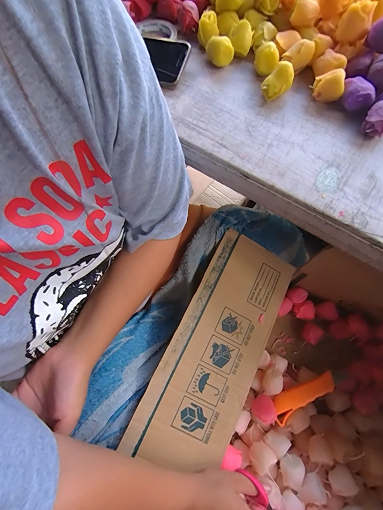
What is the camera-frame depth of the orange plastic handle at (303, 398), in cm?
45.6
